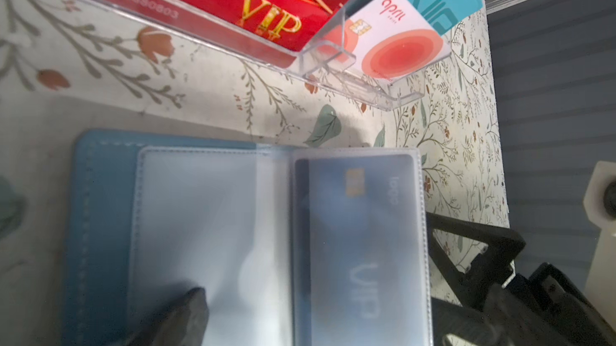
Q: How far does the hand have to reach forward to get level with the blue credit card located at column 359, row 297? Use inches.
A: 0.6 inches from the fingertips.
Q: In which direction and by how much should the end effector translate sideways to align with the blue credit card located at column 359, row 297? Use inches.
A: Something like 0.3 inches to the right.
